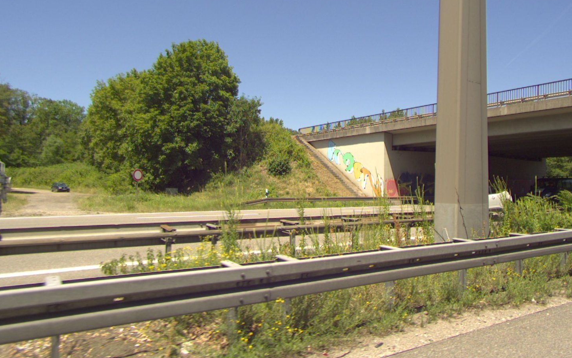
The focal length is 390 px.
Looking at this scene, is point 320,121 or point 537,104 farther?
point 320,121

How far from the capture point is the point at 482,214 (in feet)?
22.4

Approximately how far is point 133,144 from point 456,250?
36.1m

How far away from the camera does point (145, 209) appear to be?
21.0 meters

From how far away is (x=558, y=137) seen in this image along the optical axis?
34.0m

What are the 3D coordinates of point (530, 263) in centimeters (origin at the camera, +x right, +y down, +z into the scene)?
(378, 125, 611)

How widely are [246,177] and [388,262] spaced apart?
106 ft

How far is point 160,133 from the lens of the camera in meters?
35.2

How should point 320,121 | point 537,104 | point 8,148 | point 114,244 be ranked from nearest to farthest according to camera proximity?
point 114,244
point 8,148
point 537,104
point 320,121

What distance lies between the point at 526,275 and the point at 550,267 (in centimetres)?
106

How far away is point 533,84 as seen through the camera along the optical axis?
2316 centimetres

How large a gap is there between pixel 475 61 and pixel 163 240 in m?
5.88

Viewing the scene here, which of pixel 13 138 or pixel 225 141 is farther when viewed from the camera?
pixel 225 141

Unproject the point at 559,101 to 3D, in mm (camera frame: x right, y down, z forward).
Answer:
(16210, -4421, 23259)

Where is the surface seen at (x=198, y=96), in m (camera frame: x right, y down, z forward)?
(-8.14, -7.37, 35.92)

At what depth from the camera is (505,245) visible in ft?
16.9

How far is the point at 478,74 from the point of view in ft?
22.3

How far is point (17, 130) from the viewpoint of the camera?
9.84 meters

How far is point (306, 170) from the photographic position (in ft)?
119

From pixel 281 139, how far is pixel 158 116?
11.9 m

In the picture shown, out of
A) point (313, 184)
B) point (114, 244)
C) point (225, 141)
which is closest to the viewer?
point (114, 244)

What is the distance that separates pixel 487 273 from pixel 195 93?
108 ft
